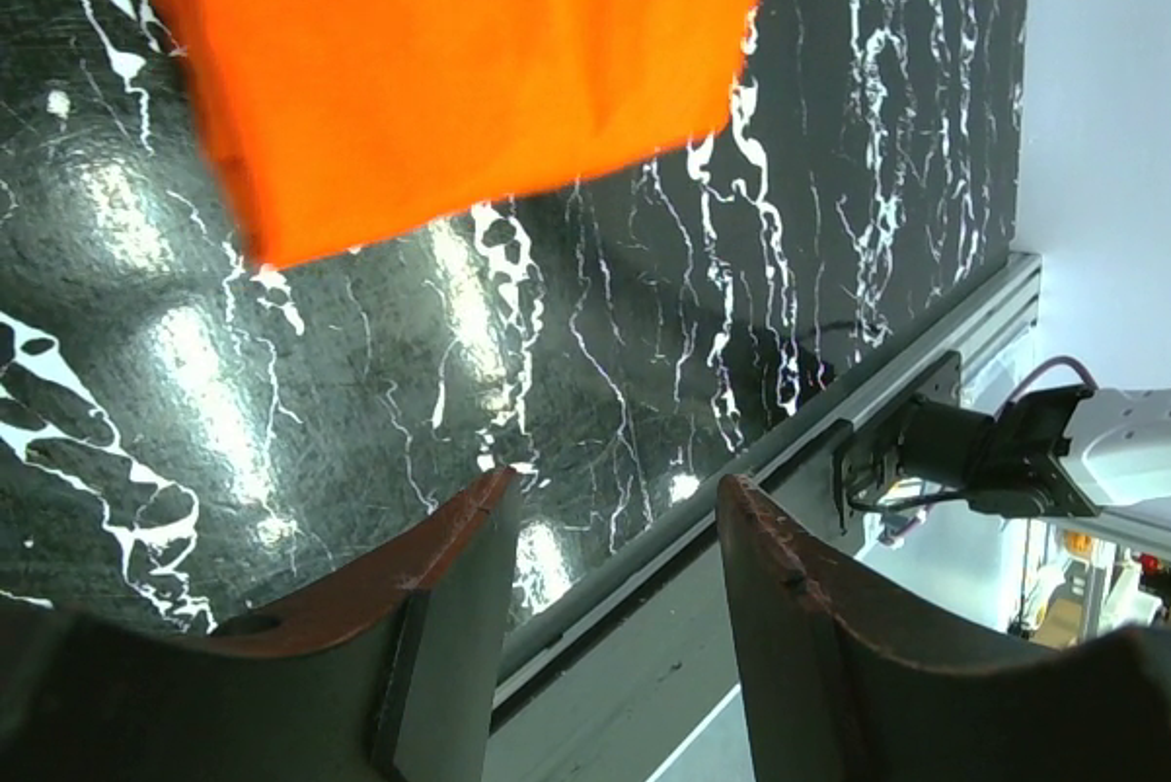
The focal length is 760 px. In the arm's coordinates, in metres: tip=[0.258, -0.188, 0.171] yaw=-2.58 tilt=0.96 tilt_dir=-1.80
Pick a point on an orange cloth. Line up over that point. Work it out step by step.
Orange cloth: at (400, 69)
Where the gripper would land: (283, 359)
Offset right in the image ≈ 0.034 m
Offset up in the image ≈ 0.093 m
Image right, in the arm's axes = (cos(yaw), sin(yaw)) = (cos(-2.58), sin(-2.58)) = (-0.846, -0.533)
Image up, in the arm's axes = (-sin(yaw), cos(yaw)) = (0.533, -0.846)
Move = offset right × image right + offset up × image up = 0.034 × (-0.846, -0.533) + 0.093 × (0.533, -0.846) = (0.021, -0.097) m
Goal = tip + move = (0.258, -0.188) + (0.021, -0.097) = (0.279, -0.285) m
Distance to move = √(0.021² + (-0.097)²) = 0.099 m
Lined up before the move (within 0.02 m)? 0.099 ≥ 0.02, so no
